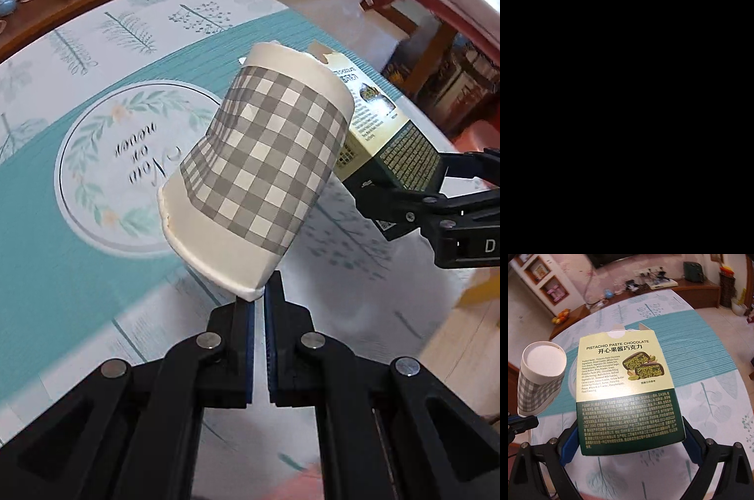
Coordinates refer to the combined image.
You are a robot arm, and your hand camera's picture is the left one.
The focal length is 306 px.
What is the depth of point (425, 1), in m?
0.676
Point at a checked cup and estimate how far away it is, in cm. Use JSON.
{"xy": [262, 171], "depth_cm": 10.0}
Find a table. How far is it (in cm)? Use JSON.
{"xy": [8, 245], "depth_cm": 23.2}
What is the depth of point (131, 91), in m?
0.315
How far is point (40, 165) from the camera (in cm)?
26.8
